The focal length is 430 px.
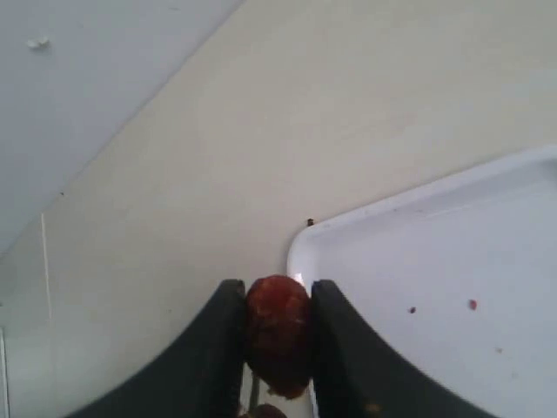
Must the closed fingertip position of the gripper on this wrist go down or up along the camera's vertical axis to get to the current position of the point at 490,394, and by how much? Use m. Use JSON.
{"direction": "down", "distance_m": 0.063}

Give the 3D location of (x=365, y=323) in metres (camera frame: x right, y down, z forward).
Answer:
(0.019, 0.028, 0.091)

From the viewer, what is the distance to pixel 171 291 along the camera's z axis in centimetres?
43.9

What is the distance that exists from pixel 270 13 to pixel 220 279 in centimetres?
22.3

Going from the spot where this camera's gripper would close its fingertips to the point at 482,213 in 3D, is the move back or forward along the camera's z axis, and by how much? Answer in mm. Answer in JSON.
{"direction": "forward", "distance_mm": 87}

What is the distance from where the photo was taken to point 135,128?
0.514 meters

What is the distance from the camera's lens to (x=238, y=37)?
0.366 meters

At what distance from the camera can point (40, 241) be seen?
816 mm

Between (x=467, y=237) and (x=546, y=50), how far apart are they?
0.091 meters

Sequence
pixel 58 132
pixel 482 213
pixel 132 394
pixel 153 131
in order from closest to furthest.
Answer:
pixel 132 394 < pixel 482 213 < pixel 153 131 < pixel 58 132

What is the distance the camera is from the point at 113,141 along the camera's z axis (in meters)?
0.561

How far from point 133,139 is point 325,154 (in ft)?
1.012

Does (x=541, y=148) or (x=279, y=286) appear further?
(x=541, y=148)

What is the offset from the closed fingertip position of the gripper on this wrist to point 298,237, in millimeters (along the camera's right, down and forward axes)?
(15, -1, 172)

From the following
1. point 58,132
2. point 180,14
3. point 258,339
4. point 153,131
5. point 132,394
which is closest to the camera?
point 132,394

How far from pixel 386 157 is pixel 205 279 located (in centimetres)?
21.6

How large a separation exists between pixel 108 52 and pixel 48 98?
4.39 inches

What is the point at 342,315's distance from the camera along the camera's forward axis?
0.095 meters

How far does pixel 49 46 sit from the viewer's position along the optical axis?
1.243 feet

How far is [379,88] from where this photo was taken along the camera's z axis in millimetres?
257

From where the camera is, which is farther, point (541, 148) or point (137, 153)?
point (137, 153)

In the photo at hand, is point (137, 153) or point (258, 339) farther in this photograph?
point (137, 153)

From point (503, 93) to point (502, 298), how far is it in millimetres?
96

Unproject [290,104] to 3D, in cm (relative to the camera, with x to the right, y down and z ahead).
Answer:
(1.0, -6.4, 31.4)

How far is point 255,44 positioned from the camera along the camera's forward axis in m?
0.348

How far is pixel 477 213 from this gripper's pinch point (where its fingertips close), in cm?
13.4

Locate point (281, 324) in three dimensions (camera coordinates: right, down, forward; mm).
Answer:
(1, 32, 105)
